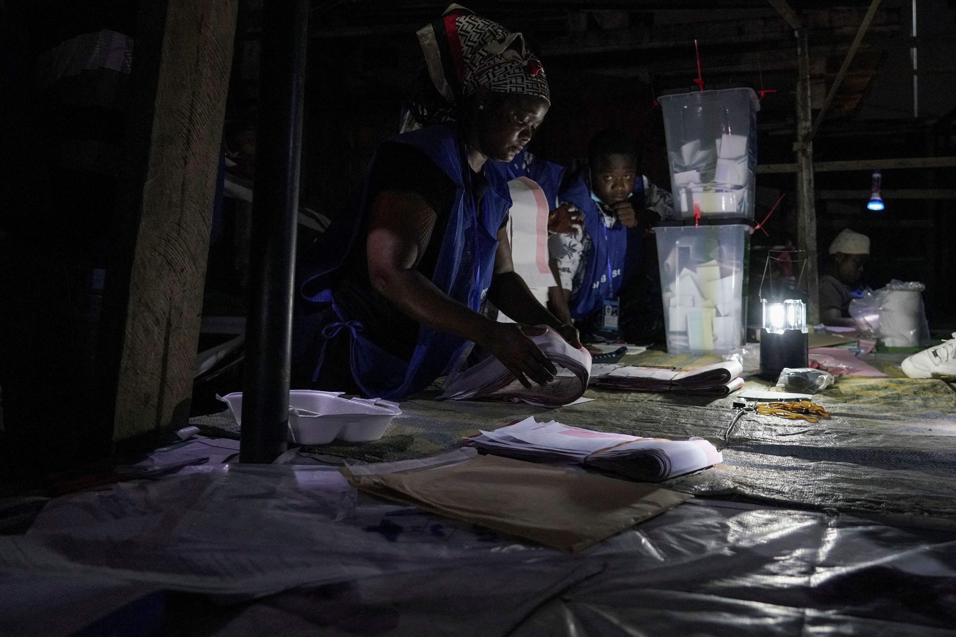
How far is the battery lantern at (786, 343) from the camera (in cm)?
285.0
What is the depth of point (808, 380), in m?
2.49
